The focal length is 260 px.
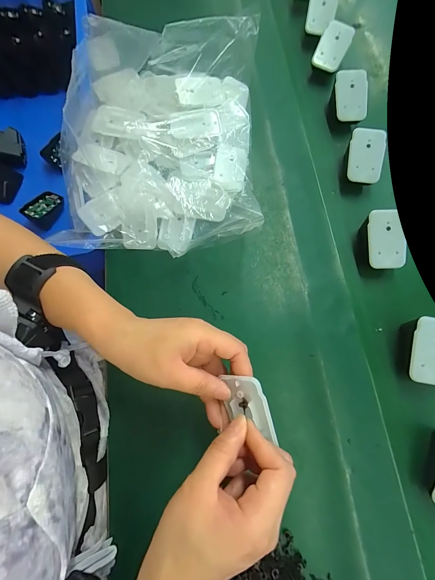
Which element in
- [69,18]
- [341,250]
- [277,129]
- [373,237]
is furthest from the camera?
[69,18]

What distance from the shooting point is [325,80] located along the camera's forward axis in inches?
16.20

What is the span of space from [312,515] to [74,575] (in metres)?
0.22

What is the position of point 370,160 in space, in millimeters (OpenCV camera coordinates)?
(194, -164, 333)

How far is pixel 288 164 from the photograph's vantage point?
1.196 ft

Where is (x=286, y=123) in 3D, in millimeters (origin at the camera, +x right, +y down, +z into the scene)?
(99, -240, 380)

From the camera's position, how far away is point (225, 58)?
0.34 metres

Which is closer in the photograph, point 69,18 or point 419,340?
point 419,340

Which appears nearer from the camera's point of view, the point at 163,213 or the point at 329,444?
the point at 329,444

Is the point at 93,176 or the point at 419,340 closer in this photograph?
the point at 419,340

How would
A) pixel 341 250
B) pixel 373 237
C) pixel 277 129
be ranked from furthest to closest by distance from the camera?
pixel 277 129 → pixel 341 250 → pixel 373 237

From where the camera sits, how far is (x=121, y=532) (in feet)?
0.87

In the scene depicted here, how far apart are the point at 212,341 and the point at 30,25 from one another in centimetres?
68.2

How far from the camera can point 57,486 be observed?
174 millimetres

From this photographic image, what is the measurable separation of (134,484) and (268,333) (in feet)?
0.72

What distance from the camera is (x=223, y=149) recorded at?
0.35 metres

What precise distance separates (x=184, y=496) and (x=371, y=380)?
0.762ft

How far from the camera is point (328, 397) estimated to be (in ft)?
0.95

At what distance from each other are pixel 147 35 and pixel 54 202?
0.30 metres

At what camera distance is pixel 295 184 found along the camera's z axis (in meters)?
0.36

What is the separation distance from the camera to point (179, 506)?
17.7cm

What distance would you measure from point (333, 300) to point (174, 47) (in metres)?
0.36

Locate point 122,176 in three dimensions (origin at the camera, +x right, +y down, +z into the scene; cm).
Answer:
(-12.5, -15.0, 34.7)
